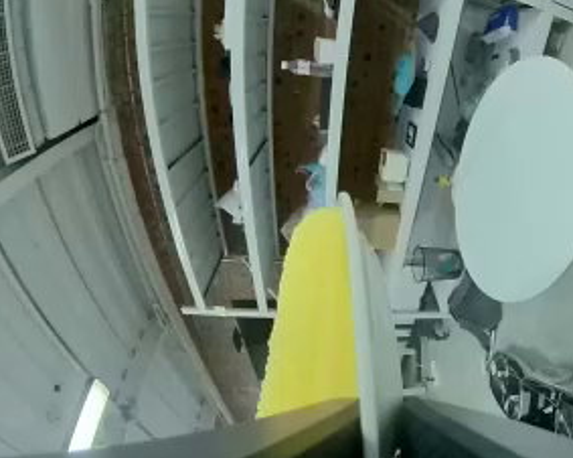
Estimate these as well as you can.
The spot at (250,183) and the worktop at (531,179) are 1.2 m apart.
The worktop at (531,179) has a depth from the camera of 0.4 m.
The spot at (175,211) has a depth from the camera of 1.6 m.
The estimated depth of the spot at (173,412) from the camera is 3.4 m.
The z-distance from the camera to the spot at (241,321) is 2.4 m.
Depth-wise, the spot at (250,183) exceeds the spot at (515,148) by 1.0 m.
